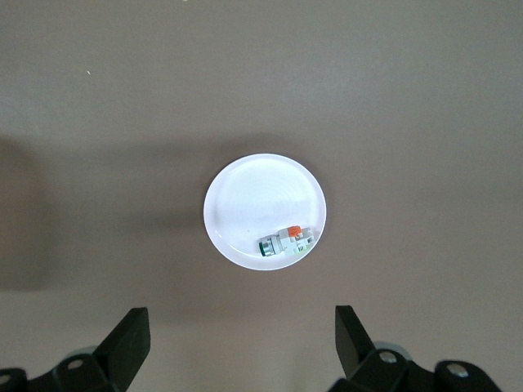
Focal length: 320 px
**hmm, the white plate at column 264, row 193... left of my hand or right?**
right

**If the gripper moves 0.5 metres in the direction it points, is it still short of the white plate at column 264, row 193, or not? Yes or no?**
No

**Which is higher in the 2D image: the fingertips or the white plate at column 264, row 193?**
The white plate at column 264, row 193

